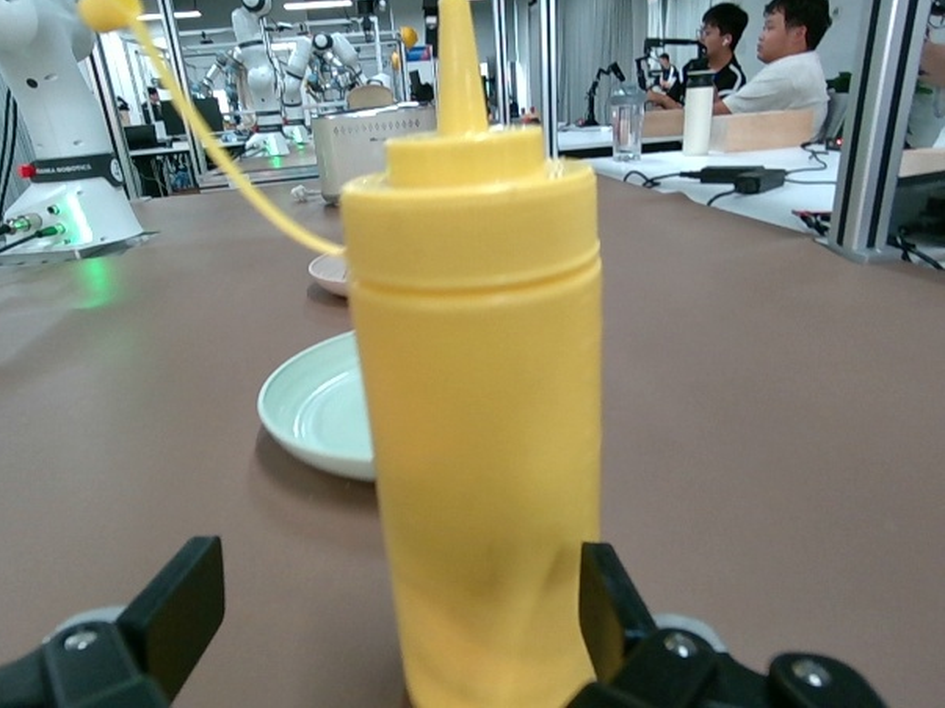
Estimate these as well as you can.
gap fingertips the bottle at (475, 409) (cm) = 6.1
